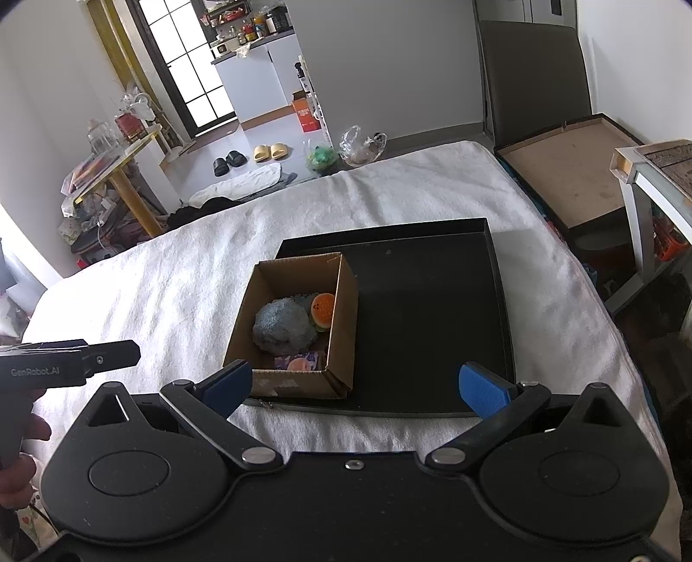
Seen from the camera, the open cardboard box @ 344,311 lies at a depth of 42 centimeters.
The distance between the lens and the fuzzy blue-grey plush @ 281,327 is 42 centimeters.
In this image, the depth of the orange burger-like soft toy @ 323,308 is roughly 46 centimeters.
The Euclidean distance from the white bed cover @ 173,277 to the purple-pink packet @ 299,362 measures 48 centimeters.
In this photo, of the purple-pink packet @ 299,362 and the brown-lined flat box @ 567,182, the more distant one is the brown-lined flat box.
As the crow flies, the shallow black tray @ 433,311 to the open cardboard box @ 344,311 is 14 centimeters.
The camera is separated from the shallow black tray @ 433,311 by 47 centimeters.
